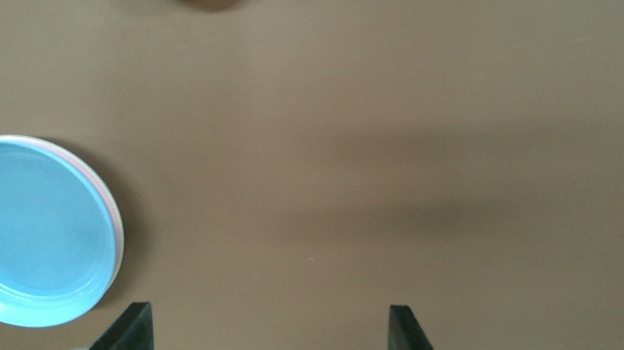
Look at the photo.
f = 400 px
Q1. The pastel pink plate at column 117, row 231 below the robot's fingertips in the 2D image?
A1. no

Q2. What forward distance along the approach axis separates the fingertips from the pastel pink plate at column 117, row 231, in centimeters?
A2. 23.4

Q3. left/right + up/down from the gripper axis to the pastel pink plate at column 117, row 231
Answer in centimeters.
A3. 17.0 to the left, 2.9 down

